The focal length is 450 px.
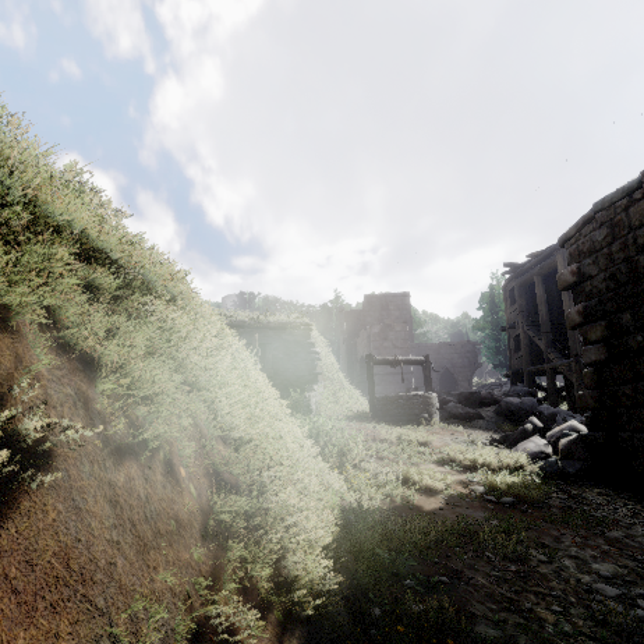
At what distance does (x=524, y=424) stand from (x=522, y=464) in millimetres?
3364

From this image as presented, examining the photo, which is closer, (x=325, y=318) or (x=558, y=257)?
(x=558, y=257)

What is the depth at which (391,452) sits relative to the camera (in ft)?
27.3

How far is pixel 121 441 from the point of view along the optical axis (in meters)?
2.13

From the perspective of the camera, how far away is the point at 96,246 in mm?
2629

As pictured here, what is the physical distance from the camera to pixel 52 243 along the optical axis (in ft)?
6.95

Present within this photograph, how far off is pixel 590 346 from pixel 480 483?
3741mm

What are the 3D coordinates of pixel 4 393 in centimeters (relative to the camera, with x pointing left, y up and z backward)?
(121, -28, -164)

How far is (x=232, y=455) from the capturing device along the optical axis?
2.85 metres

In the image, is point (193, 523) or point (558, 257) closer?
point (193, 523)

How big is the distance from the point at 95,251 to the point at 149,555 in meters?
1.74

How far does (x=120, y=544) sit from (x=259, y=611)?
3.26 feet

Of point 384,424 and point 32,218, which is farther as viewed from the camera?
point 384,424

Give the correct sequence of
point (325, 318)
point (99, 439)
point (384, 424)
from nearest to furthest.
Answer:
1. point (99, 439)
2. point (384, 424)
3. point (325, 318)

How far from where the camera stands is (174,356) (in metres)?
2.93

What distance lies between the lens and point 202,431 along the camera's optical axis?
2877mm

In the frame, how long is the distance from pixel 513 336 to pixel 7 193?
28.2 m

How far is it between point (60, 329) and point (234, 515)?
143cm

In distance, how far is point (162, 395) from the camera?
2520mm

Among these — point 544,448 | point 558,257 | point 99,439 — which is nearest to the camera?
point 99,439

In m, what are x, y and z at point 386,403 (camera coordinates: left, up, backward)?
(-1.81, -2.33, -12.66)

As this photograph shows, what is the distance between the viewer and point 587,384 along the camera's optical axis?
29.4 ft

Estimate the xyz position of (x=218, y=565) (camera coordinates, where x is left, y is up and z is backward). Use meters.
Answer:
(0.57, -1.33, -2.37)
